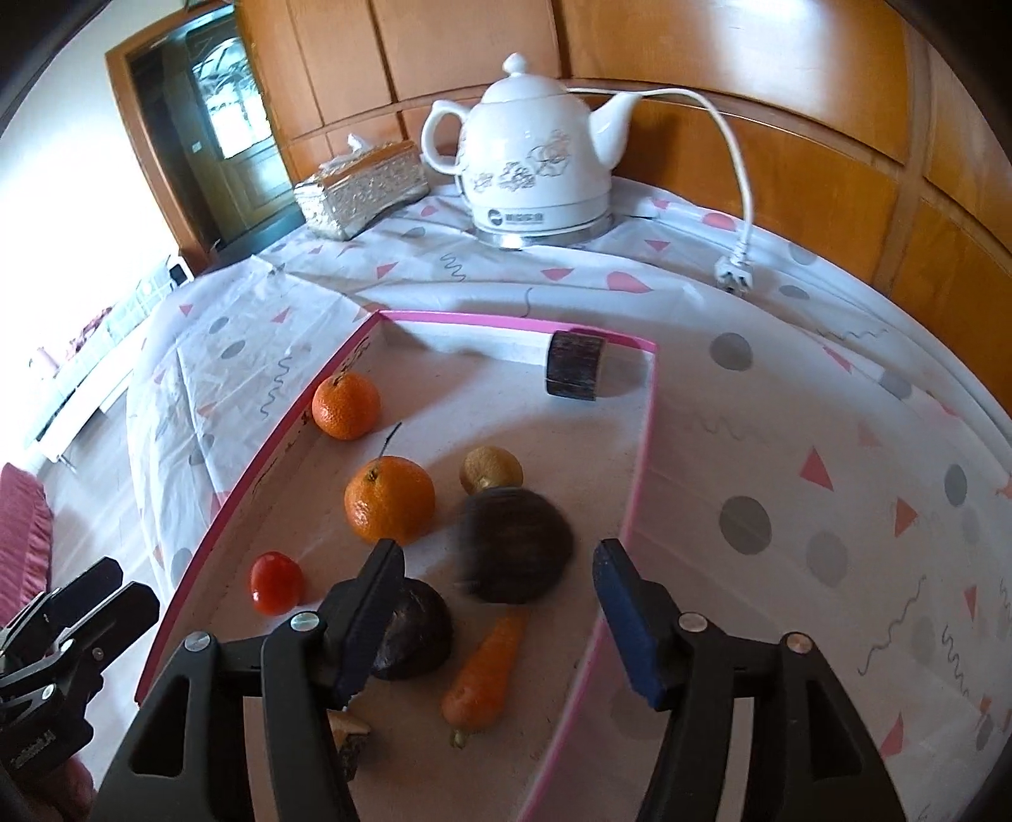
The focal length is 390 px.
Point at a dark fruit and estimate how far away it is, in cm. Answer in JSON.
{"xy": [514, 540], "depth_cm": 13.6}
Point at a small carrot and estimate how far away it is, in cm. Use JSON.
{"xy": [475, 697], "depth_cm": 11.3}
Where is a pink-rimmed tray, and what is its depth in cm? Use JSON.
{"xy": [462, 380], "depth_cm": 23.2}
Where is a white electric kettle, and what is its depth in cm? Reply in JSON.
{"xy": [536, 158], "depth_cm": 26.4}
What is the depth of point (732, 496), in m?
0.16
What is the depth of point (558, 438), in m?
0.20
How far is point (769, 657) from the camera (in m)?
0.06
